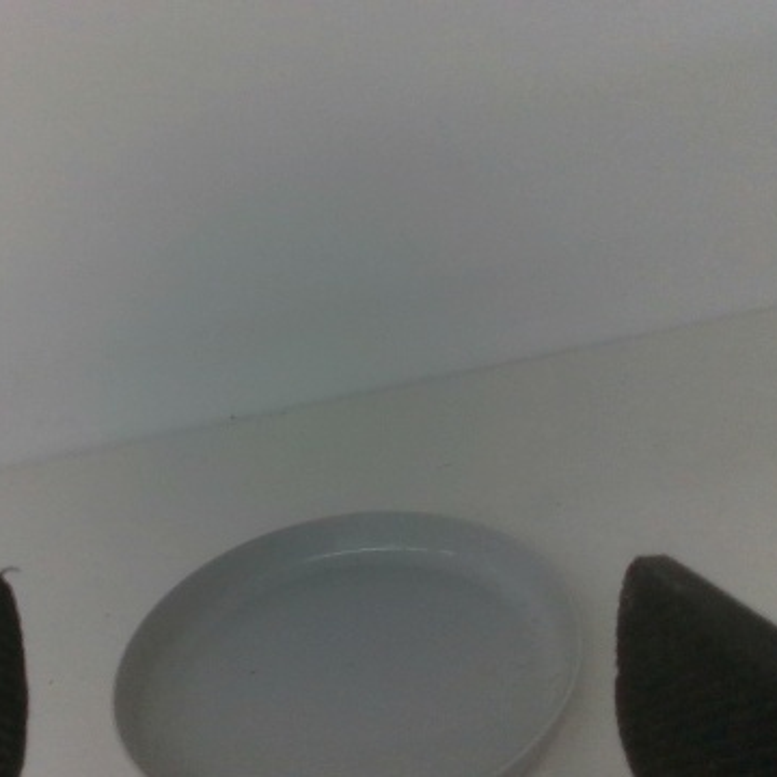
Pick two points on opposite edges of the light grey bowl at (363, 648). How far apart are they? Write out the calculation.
Actual span ≈ 18.9 cm
Opposite edges: (130, 645), (579, 645)
Apparent span = 579 - 130 = 449 px
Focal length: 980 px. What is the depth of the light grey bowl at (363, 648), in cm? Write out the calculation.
Depth = focal length * actual span / apparent span = 980 * 18.9 / 449 = 41.3 cm
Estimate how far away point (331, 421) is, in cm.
62.6
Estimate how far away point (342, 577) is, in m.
0.466
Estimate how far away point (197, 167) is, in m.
0.588
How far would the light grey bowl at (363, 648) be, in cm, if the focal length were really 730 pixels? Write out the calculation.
Depth = focal length * actual span / apparent span = 730 * 18.9 / 449 = 30.7 cm
